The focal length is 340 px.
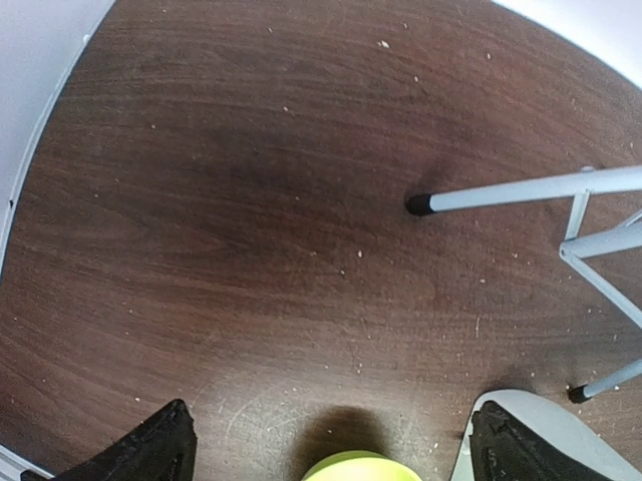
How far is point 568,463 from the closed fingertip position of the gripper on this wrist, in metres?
0.067

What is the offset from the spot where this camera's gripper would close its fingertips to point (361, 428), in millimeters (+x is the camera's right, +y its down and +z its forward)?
(26, 100, 171)

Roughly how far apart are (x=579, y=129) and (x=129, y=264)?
542 millimetres

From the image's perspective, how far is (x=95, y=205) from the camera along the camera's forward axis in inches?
10.44

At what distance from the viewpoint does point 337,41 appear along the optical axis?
319 mm

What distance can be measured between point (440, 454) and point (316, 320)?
0.581 ft

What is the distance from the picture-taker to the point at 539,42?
36.5 cm

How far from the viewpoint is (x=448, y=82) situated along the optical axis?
0.326 m

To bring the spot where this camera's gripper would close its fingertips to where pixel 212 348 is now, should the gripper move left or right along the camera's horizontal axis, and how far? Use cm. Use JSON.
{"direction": "left", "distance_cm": 9.8}

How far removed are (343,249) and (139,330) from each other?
191 mm

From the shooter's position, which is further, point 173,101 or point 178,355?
point 173,101

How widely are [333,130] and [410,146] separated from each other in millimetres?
75

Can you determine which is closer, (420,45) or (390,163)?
(390,163)

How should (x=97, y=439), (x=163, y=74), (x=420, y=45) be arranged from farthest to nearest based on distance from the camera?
1. (x=420, y=45)
2. (x=163, y=74)
3. (x=97, y=439)

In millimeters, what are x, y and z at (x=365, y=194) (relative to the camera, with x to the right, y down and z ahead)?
(32, -49, 295)

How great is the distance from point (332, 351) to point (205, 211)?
0.525 feet

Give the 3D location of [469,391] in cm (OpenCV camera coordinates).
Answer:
(13.1, 13.1, 27.9)

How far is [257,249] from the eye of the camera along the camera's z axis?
277 mm

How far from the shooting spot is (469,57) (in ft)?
1.108

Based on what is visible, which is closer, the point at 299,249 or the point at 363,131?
the point at 299,249

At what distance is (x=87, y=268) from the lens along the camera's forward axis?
0.256 metres

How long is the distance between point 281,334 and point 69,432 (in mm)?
243

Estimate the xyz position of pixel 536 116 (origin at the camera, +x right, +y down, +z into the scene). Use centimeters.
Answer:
(25.1, -16.3, 33.6)

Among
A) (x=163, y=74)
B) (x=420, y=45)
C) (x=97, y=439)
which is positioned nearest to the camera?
(x=97, y=439)

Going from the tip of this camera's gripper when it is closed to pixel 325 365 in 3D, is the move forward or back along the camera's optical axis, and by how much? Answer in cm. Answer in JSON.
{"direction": "forward", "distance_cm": 17.6}

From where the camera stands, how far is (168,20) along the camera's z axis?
304 millimetres

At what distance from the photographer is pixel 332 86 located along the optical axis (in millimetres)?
308
